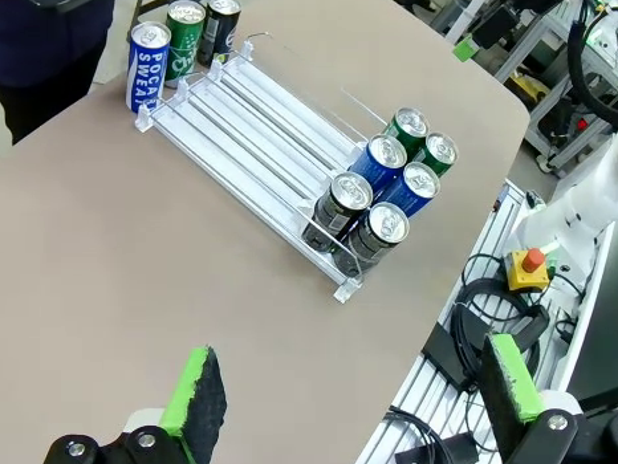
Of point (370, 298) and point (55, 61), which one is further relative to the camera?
point (55, 61)

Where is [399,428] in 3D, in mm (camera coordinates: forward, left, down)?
(713, -143, 314)

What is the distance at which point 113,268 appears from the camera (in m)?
0.539

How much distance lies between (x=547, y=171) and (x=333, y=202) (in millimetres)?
2320

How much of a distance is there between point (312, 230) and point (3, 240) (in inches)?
15.35

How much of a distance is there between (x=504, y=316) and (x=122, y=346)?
71.6 cm

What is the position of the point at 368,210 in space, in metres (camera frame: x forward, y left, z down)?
(0.556, -0.069, -0.025)

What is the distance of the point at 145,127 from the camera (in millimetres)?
637

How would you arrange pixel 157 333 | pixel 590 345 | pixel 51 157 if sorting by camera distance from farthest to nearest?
1. pixel 590 345
2. pixel 51 157
3. pixel 157 333

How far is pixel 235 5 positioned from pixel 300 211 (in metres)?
0.326

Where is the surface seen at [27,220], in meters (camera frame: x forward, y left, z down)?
(0.523, 0.347, -0.012)

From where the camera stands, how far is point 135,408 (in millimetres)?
476

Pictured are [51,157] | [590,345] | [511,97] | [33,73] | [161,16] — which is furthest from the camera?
[161,16]

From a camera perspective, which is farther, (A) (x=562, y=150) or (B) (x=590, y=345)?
(A) (x=562, y=150)

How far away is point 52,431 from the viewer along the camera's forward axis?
432 millimetres

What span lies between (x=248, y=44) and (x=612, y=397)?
2.622 ft

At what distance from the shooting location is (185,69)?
0.659 meters

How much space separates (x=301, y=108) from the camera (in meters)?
0.750

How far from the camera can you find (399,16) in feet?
3.322

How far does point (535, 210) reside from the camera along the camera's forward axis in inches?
41.56

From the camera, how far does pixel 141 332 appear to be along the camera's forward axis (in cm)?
51.7

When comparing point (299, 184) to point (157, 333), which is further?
point (299, 184)

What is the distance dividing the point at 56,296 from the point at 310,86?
0.526m
